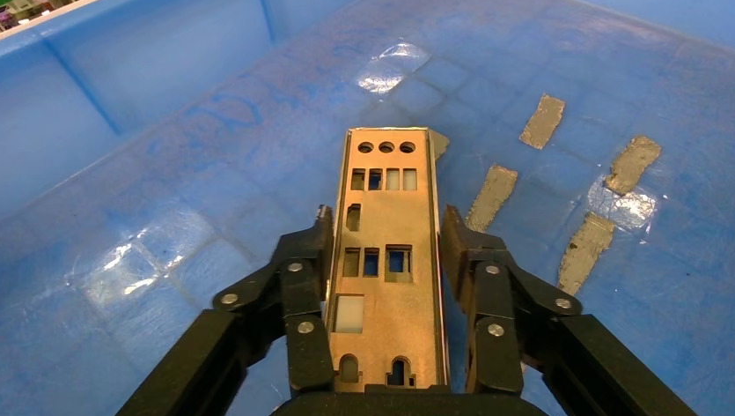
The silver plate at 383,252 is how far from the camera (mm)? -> 161 millimeters
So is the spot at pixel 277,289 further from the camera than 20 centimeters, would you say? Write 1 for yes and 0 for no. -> 0
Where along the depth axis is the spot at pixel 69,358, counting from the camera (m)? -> 0.164 meters
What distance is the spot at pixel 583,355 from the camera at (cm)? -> 8.8 centimeters
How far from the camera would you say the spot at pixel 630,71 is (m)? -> 0.253 meters
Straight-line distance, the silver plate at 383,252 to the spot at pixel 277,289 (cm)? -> 5.6 centimeters
